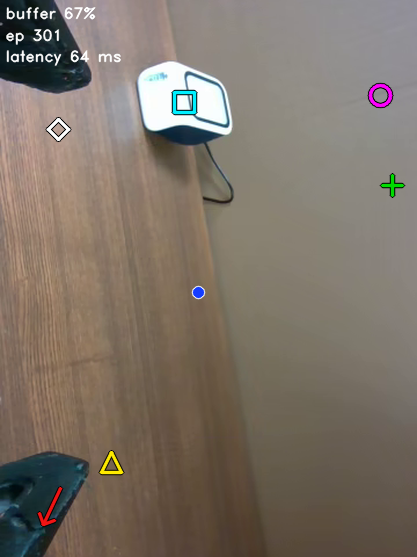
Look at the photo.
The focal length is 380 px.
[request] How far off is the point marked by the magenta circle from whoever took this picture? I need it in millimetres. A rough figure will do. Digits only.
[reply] 524
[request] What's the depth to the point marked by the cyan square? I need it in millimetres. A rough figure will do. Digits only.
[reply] 493
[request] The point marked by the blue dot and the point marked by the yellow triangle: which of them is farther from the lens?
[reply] point marked by the blue dot
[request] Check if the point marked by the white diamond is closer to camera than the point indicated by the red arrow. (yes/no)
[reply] No
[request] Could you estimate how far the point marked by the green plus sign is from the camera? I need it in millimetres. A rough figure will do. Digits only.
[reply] 522
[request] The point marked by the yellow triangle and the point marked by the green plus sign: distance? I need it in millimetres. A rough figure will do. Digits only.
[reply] 492
